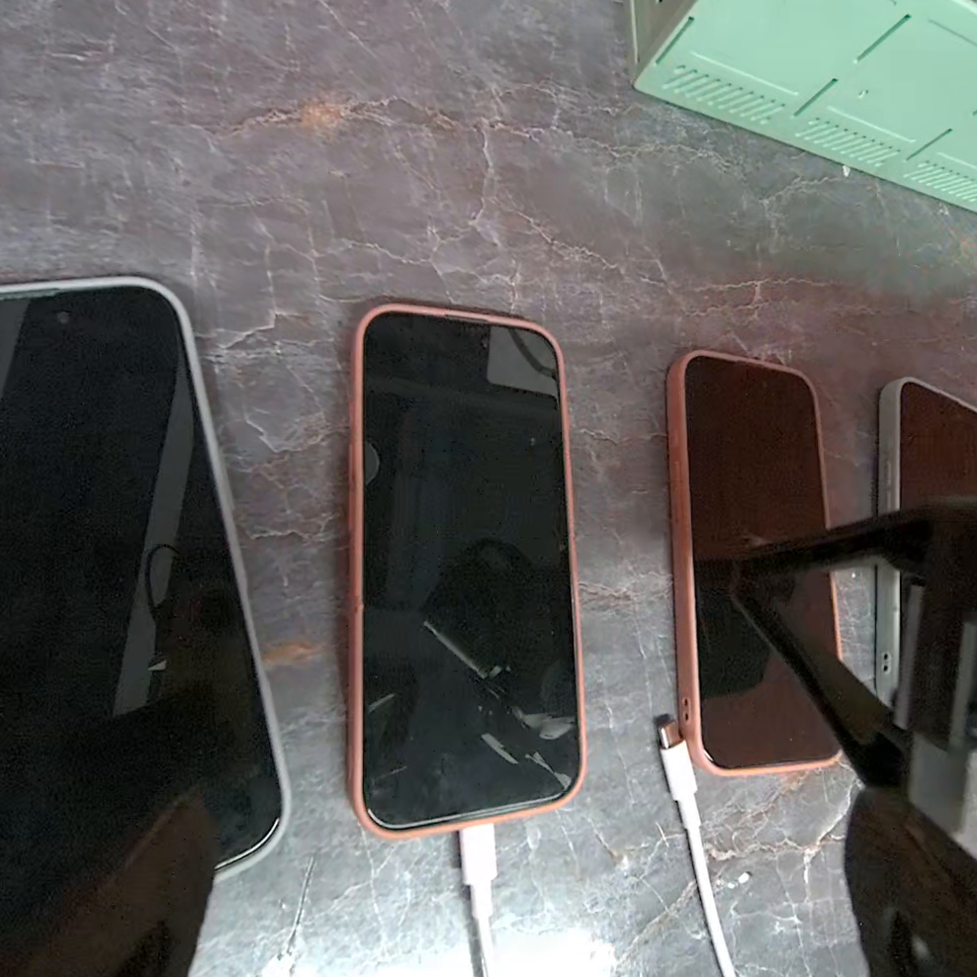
Seen from the wrist camera, the phone at (x=38, y=450) is offset from the fingertips by 0.125 meters left.
The axial distance from the jaws to the phone at (x=38, y=450) is 0.089 meters.
